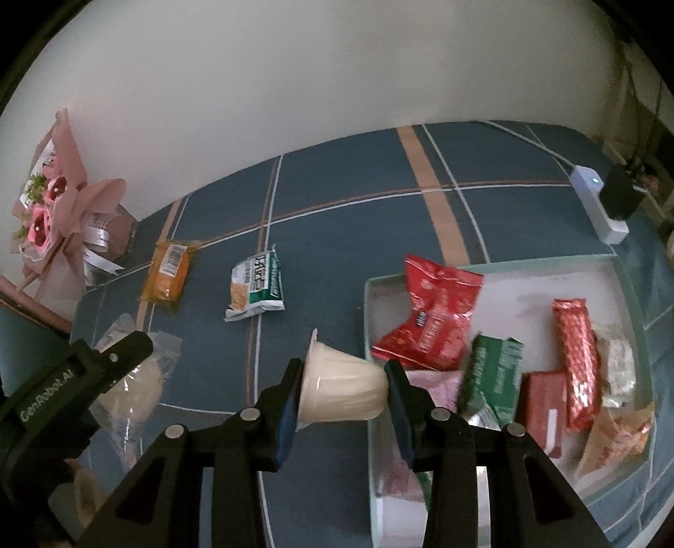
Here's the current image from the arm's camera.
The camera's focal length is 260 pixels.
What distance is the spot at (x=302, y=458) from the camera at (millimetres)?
192

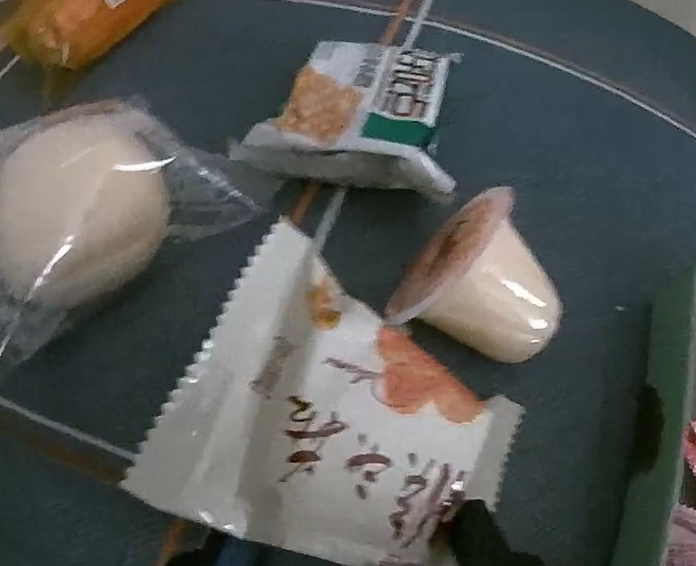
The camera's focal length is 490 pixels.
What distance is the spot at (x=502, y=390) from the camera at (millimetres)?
133

